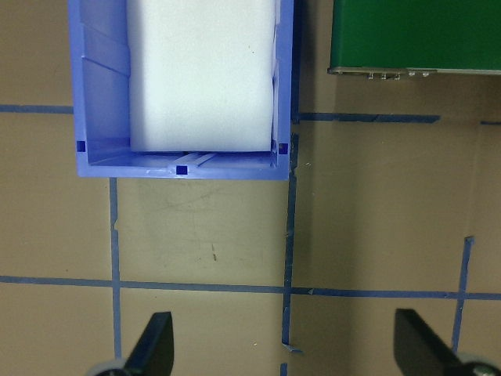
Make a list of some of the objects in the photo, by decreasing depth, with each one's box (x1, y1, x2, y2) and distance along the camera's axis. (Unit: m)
- white foam sheet: [128, 0, 276, 152]; 0.430 m
- blue plastic bin: [69, 0, 294, 180]; 0.359 m

